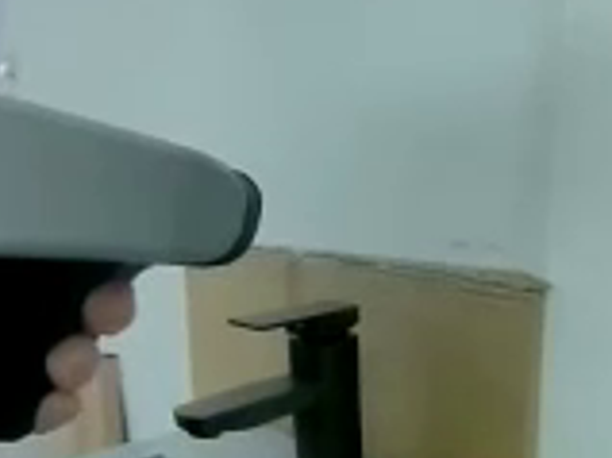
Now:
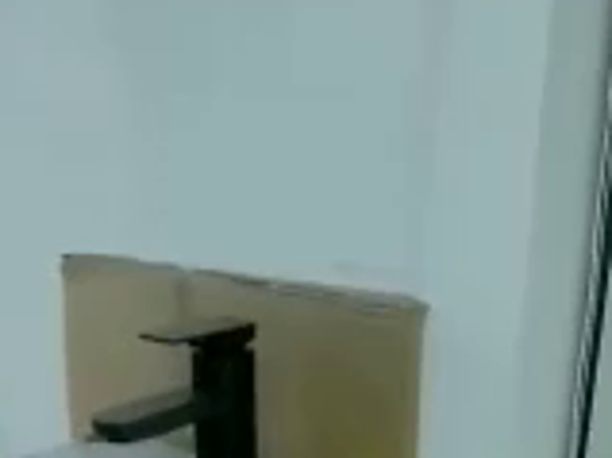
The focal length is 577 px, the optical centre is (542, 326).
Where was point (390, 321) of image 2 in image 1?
[507, 302]
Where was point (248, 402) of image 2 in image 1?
[352, 392]
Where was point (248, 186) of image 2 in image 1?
[359, 164]
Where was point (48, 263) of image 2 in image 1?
hidden
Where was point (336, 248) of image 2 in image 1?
[451, 226]
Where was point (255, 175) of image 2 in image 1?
[367, 151]
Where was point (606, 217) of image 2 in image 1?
out of view
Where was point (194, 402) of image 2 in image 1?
[292, 391]
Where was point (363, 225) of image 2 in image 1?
[479, 199]
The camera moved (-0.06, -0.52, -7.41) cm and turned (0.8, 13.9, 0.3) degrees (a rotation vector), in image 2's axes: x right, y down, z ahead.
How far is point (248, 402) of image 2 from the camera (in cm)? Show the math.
In image 1: (352, 392)
Lens distortion: too large to triangulate
Depth ≈ 49.7 cm
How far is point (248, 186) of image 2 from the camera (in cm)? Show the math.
In image 1: (359, 164)
Lens distortion: too large to triangulate
Depth ≈ 59.4 cm
